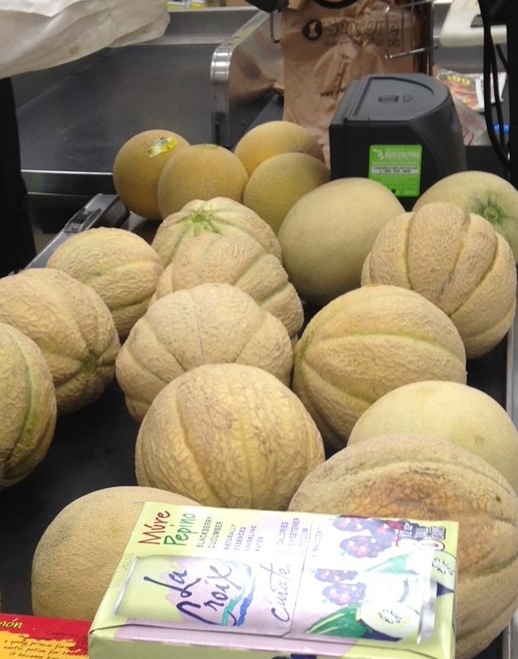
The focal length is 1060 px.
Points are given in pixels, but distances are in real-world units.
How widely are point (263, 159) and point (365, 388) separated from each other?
78cm

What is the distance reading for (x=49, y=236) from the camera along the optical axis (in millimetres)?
2612

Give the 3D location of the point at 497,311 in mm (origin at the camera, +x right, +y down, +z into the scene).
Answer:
(320, -22, 1473)

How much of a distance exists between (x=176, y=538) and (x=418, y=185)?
4.02 feet

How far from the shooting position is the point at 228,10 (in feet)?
13.1

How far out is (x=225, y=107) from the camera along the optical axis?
253 centimetres

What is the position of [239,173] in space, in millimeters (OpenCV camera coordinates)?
(-34, -260, 1831)

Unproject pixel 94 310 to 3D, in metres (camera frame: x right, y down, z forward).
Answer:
(-0.22, -0.02, 1.38)

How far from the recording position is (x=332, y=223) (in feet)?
5.24

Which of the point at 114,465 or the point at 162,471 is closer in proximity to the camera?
the point at 162,471

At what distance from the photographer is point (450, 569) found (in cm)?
65

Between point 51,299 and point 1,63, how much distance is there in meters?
0.52

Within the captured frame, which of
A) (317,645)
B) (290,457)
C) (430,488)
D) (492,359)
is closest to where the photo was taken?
(317,645)

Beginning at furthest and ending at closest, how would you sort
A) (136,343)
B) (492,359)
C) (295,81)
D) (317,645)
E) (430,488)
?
(295,81), (492,359), (136,343), (430,488), (317,645)

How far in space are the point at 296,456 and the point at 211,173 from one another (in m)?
0.83

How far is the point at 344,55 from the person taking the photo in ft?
7.78

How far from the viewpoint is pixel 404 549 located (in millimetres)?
661

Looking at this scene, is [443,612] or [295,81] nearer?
[443,612]

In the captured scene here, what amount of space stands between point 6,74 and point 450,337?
887 millimetres

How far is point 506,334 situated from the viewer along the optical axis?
1575mm

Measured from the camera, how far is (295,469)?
42.5 inches

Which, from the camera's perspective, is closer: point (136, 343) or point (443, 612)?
point (443, 612)

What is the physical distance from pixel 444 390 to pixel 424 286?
1.13ft
